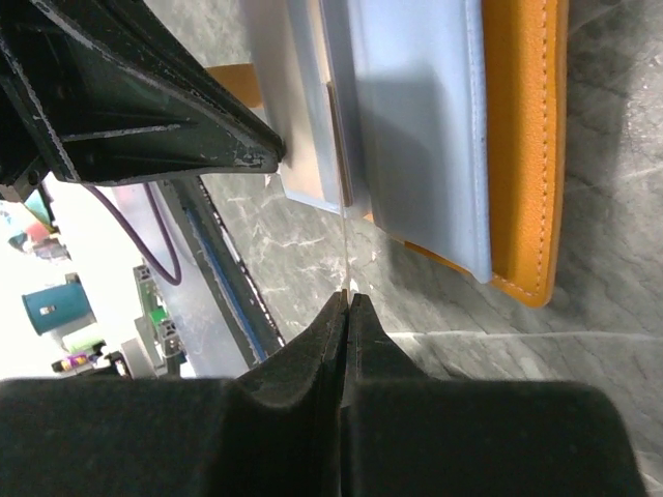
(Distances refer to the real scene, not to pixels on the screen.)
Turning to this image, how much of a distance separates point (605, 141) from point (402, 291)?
103 mm

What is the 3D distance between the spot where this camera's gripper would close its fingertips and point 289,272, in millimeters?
140

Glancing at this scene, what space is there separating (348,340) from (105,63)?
0.135m

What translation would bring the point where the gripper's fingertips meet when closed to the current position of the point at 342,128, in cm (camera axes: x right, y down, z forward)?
(-0.2, -6.0, 0.8)

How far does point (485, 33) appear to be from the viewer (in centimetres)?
9.5

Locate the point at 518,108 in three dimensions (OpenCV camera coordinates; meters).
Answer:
(0.040, -0.030, 0.094)

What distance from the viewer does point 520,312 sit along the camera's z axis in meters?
0.135

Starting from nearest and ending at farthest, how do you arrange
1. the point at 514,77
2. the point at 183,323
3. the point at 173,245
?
the point at 514,77, the point at 173,245, the point at 183,323

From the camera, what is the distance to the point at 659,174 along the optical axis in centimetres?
8.9

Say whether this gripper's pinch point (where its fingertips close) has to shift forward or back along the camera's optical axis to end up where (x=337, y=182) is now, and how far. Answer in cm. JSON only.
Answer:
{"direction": "forward", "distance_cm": 2.0}

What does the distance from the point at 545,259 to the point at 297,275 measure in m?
0.187

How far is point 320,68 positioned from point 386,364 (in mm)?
109

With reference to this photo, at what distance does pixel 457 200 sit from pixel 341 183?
0.200 feet

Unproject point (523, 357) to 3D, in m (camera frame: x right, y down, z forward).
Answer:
(0.061, 0.035, 0.139)

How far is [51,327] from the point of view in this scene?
265.7 centimetres

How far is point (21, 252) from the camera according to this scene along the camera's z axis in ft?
8.994

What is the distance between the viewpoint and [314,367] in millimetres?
85

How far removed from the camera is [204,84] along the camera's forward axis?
0.578ft

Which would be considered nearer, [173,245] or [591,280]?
[591,280]

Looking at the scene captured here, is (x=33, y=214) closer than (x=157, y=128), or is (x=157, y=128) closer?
(x=157, y=128)

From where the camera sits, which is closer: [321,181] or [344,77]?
[344,77]

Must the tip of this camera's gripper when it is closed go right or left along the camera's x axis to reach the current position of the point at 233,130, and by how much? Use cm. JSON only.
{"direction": "left", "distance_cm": 4.5}

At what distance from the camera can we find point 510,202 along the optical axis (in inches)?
4.11

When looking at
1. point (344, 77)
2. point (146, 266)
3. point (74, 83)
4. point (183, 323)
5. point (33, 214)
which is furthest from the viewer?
point (33, 214)

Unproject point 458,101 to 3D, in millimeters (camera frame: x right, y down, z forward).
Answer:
(30, -34, 103)

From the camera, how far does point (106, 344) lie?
270.0 centimetres

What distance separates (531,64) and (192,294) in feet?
1.768
